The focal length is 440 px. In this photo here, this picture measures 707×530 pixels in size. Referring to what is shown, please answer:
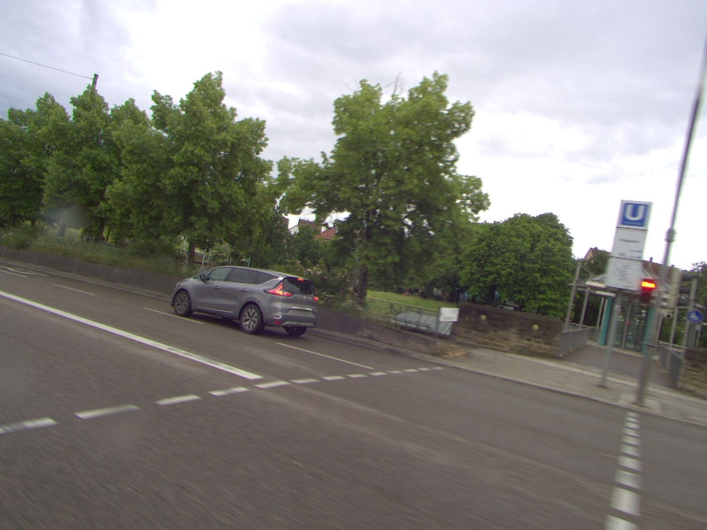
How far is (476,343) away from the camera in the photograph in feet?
52.2

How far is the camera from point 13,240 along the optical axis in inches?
1189

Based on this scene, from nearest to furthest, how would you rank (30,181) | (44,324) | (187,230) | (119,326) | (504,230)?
(44,324), (119,326), (187,230), (30,181), (504,230)

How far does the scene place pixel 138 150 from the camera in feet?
60.8

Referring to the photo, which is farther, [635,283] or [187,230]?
[187,230]

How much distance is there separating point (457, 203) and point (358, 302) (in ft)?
15.0

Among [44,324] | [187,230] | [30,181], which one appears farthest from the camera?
[30,181]

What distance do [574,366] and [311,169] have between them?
1078 cm

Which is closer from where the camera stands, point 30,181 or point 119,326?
point 119,326

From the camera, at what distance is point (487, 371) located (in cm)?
1087

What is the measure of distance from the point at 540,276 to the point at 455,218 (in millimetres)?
62692

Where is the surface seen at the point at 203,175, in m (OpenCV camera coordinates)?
(-6.36, -3.67, 19.10)

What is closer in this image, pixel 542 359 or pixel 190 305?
pixel 190 305

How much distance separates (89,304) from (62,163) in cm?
1638

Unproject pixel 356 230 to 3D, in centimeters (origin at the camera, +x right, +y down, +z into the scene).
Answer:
(11, -110, 1459)

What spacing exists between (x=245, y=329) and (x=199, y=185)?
8886 mm

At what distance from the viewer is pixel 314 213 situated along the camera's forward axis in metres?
15.0

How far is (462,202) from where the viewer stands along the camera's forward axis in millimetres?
15755

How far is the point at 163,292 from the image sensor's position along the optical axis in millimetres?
19657

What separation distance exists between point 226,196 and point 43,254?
15.0m

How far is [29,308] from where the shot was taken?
9770 mm

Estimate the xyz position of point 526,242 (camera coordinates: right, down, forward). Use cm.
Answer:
(2925, -363, 7190)

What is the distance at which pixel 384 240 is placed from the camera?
1358cm
